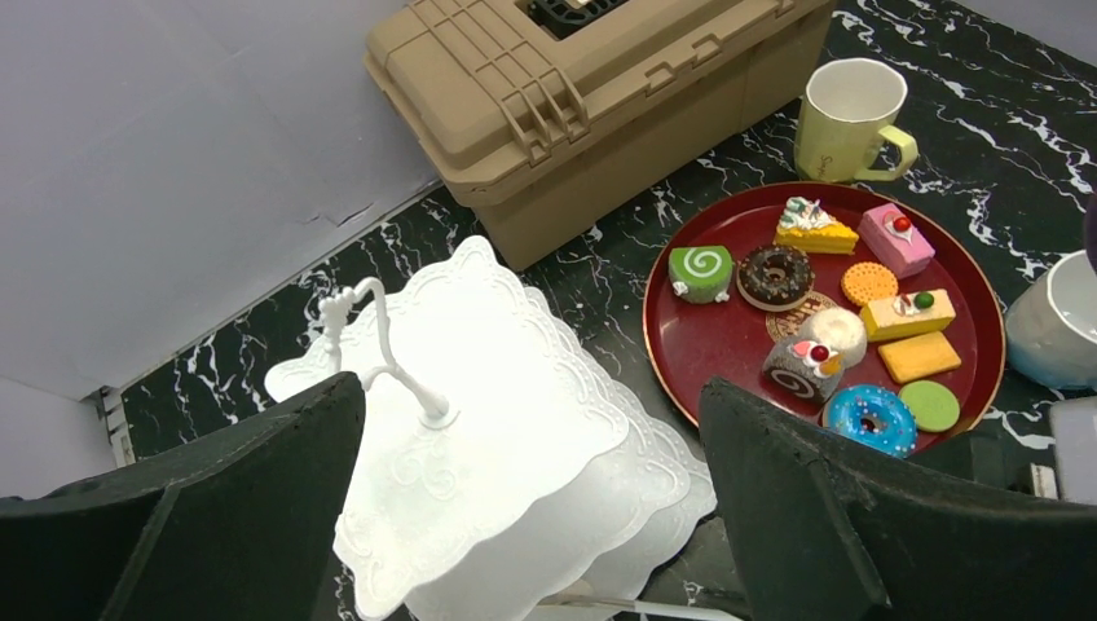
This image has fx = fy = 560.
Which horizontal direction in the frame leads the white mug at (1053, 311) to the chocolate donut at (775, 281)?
left
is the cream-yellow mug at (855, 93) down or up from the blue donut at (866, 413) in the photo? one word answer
up
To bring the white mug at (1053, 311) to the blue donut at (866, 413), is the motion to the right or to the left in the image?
left
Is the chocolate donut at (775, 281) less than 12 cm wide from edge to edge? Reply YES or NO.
YES
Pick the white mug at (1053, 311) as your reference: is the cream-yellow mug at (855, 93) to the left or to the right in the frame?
left
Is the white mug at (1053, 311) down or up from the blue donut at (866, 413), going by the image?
up
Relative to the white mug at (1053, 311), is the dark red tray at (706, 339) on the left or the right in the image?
left
